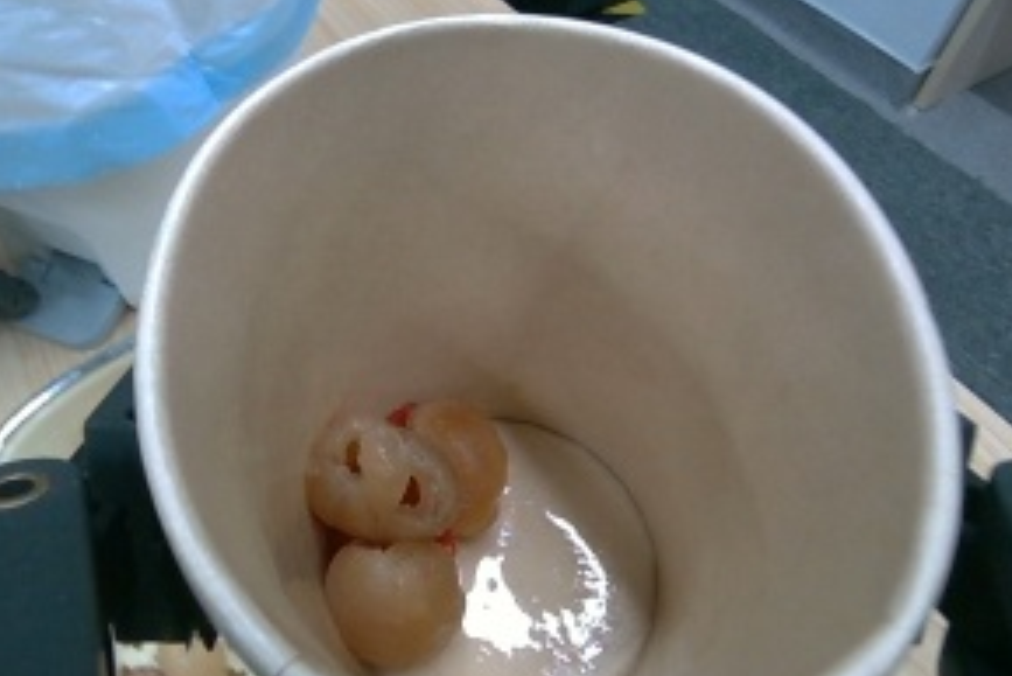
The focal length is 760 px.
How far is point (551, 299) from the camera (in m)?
0.139
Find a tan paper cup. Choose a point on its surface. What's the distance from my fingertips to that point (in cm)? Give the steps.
Where the fingertips would meet: at (485, 331), depth ≈ 11.2 cm
Tan paper cup: at (506, 215), depth ≈ 12.2 cm
Forward = object depth − fingertip depth = 12.2 − 11.2 = 1.0 cm
Right of the fingertips ≈ 0.4 cm
Down from the fingertips ≈ -1.8 cm
Total distance = √(forward² + right² + down²) = √(1.0² + 0.4² + (-1.8)²) = 2.1 cm
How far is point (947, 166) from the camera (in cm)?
133.9
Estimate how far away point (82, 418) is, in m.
0.387
